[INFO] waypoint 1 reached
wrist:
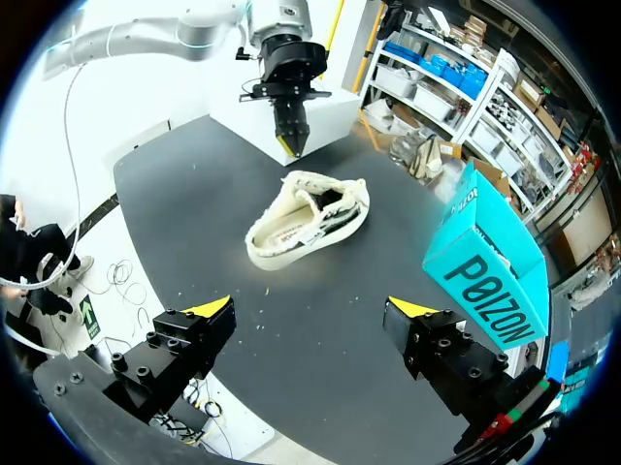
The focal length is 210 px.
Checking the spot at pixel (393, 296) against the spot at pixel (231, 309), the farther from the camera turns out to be the spot at pixel (393, 296).
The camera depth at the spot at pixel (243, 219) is 36.7 cm.
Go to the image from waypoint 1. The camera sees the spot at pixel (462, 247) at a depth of 29.0 cm.
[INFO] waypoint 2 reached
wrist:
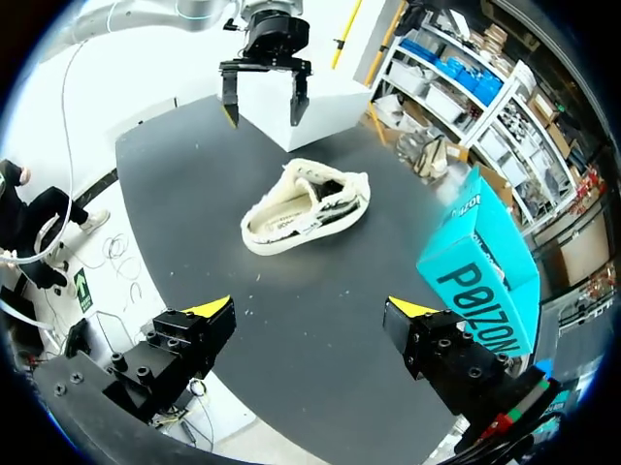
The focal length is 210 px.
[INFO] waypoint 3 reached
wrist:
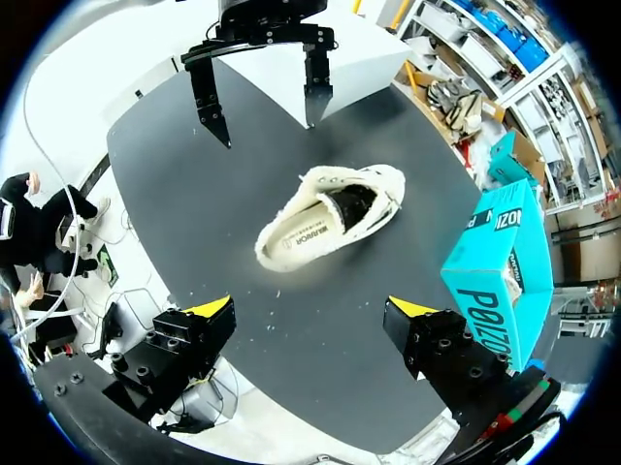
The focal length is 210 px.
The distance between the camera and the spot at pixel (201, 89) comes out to 12.4 cm.
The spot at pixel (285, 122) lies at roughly 34.9 cm from the camera.
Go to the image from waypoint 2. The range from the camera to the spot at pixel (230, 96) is 21.3 cm.
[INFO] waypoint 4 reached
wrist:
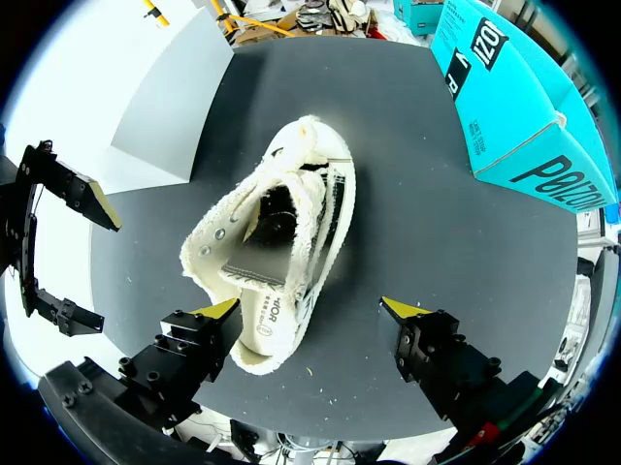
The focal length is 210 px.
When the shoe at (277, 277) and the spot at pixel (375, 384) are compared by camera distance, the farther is the spot at pixel (375, 384).
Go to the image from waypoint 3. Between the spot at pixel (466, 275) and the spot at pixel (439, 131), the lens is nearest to the spot at pixel (466, 275).
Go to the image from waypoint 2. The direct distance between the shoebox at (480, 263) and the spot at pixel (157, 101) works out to 138.1 cm.
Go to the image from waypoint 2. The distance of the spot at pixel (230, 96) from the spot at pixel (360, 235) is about 32.9 cm.
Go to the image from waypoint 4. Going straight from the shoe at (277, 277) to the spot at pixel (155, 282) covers 24.8 cm.
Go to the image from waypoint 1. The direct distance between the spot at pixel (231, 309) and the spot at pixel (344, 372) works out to 24.8 cm.
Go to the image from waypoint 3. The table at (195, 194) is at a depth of 30.6 cm.
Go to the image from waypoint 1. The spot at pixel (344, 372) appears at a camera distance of 25.4 cm.
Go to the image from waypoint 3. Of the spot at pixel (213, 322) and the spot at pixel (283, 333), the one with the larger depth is the spot at pixel (283, 333).
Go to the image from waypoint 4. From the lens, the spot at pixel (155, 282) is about 24.3 cm away.
